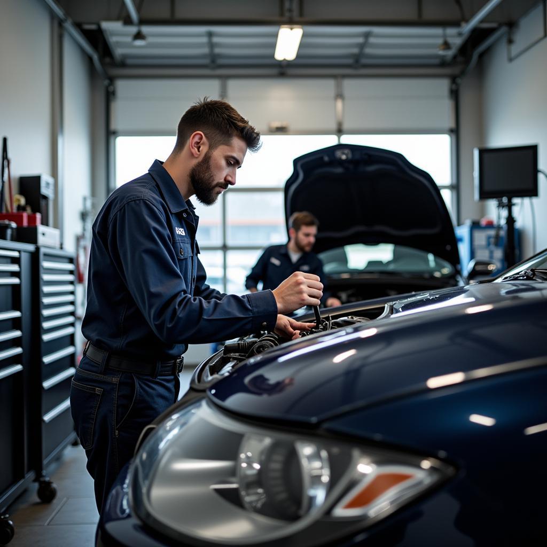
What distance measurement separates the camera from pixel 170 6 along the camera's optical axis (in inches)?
259

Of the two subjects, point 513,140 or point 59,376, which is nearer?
point 59,376

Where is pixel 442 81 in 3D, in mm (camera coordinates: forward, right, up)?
(7773, 2183, 2480)

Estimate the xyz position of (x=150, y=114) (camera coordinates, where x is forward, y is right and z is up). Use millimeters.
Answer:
(7613, -1555, 2023)

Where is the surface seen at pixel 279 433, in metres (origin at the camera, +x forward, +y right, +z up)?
(0.69, 0.01, -0.18)

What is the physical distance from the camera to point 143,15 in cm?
660

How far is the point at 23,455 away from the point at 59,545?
483 millimetres

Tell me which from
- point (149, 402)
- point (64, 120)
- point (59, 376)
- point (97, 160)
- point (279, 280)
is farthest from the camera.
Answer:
point (97, 160)

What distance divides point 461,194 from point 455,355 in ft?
24.3

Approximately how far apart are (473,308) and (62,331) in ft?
9.23

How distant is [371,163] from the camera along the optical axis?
3.27 meters

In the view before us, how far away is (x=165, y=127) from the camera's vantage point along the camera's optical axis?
759cm

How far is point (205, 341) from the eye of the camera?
52.2 inches

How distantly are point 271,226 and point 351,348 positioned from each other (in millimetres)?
6869

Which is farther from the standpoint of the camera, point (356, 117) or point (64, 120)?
point (356, 117)

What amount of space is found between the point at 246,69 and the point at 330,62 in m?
1.08

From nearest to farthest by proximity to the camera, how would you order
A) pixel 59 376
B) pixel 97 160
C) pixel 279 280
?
pixel 59 376 < pixel 279 280 < pixel 97 160

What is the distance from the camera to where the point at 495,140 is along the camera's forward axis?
729 centimetres

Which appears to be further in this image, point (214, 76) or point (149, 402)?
point (214, 76)

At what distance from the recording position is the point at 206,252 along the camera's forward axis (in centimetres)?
766

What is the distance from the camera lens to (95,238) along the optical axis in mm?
1410

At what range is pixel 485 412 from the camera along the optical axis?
637 millimetres

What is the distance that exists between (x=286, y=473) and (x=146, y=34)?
700 cm
